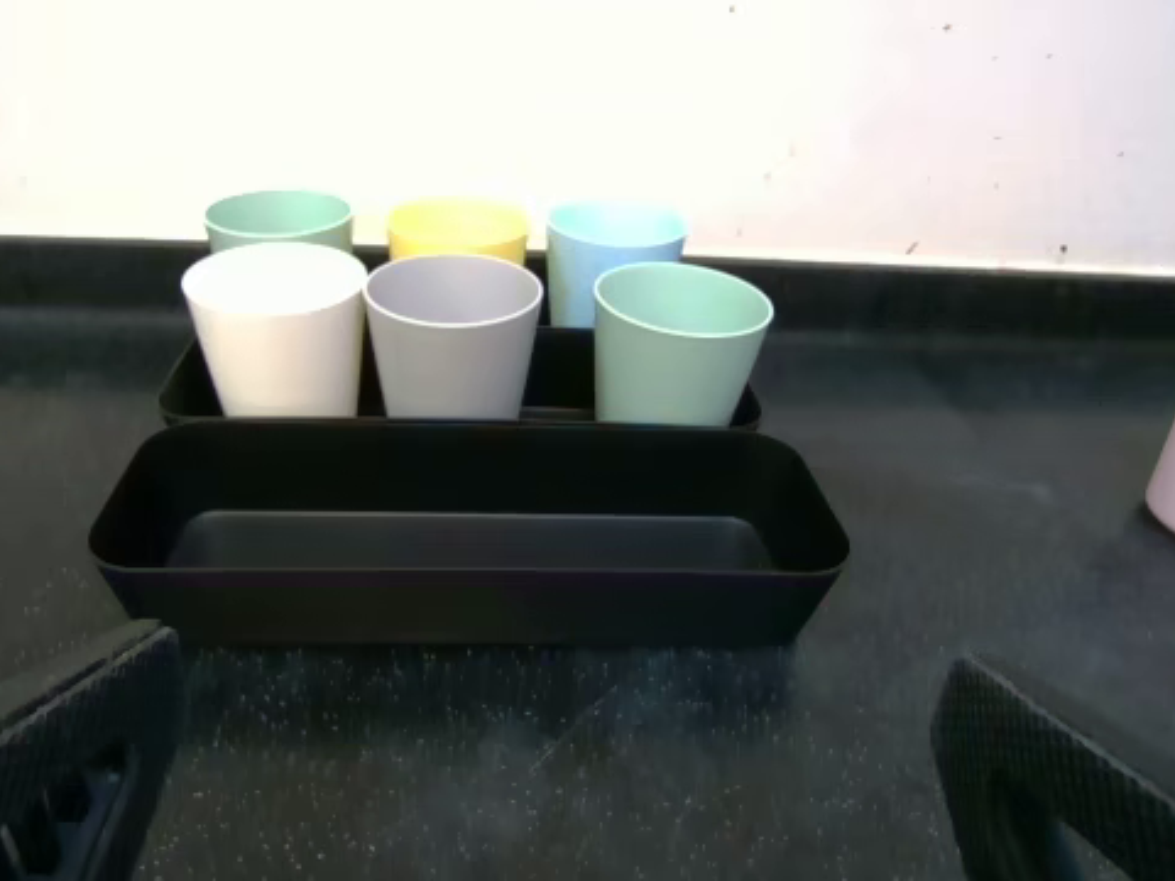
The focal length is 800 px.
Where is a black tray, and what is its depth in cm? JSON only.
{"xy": [287, 534], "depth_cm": 33.2}
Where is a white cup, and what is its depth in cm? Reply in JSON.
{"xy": [272, 289], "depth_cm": 36.5}
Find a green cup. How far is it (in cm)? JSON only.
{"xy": [647, 297], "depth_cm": 36.8}
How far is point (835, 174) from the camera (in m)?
0.474
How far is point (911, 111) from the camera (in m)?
0.456
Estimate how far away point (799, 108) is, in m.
0.453
